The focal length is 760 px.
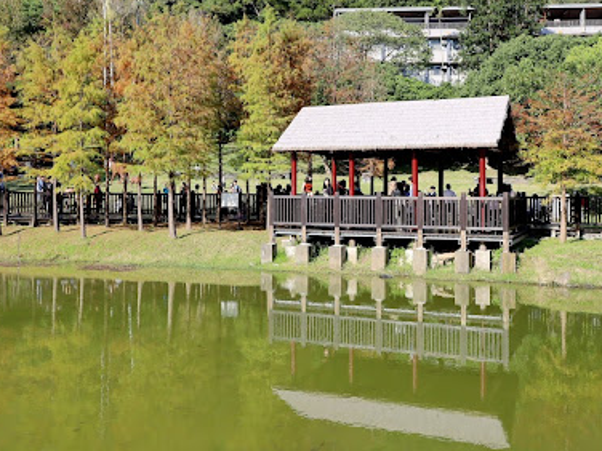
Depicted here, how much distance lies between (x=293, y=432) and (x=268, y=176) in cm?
2002

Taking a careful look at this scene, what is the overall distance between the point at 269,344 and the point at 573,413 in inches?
253

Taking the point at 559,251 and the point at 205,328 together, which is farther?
the point at 559,251

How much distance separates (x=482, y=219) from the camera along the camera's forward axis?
23437 millimetres

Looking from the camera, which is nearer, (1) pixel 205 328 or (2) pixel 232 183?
(1) pixel 205 328

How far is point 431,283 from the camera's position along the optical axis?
23137 mm

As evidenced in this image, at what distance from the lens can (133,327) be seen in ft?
58.1

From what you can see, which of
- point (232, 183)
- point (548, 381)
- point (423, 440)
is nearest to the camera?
point (423, 440)

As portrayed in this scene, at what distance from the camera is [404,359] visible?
1526 centimetres

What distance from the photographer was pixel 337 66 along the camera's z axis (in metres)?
47.7

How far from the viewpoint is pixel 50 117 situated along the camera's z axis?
28616 mm

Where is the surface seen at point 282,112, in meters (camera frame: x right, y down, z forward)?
(-0.75, -4.55, 30.20)

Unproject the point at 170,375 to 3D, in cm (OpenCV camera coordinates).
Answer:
(-237, 270, 1375)

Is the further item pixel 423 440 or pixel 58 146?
pixel 58 146

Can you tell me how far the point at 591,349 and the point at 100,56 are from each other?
71.8 ft

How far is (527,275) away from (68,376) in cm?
1462

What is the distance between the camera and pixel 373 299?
2095cm

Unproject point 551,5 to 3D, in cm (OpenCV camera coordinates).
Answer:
(2639, -2325, 7999)

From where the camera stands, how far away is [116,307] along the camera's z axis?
786 inches

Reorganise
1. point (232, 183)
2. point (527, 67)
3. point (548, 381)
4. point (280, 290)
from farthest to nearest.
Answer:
1. point (527, 67)
2. point (232, 183)
3. point (280, 290)
4. point (548, 381)

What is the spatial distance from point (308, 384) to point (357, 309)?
21.3ft

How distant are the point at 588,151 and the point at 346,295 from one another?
9.58 m

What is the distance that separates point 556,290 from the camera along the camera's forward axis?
2215cm
